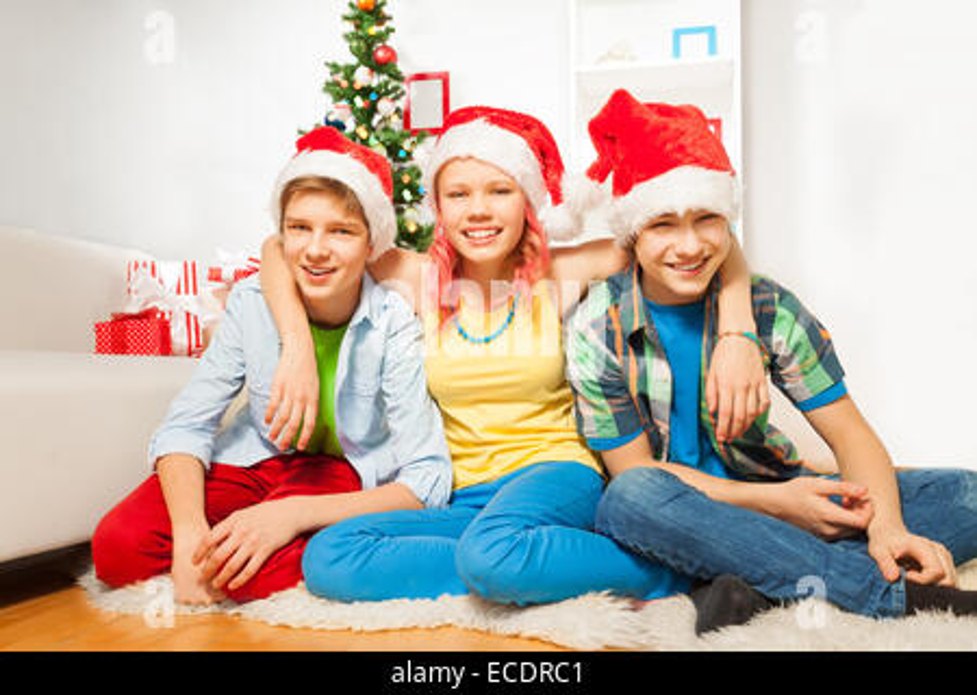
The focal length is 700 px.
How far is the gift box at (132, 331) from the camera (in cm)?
161.6
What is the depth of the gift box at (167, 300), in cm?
187.0
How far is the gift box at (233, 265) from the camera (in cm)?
196.1
